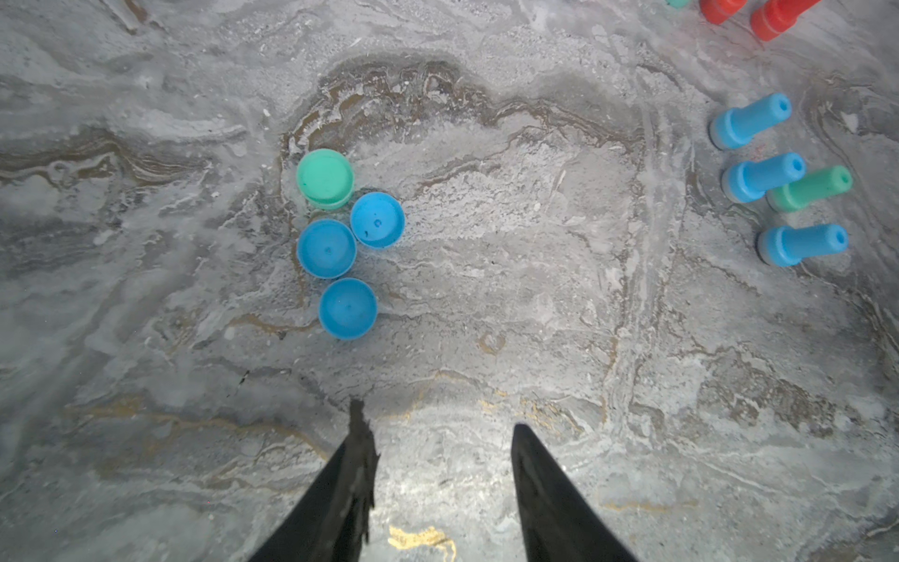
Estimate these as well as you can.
the blue cap seen at (326, 244) position wrt fingertips (m; count right and down and forward as positive) = (-0.055, -0.029, +0.075)
planar fingertip move to the green cap seen at (323, 170) (m; count right and down as positive) = (-0.058, -0.057)
remaining gripper advance to the green cap seen at (323, 170) (m) = 0.094
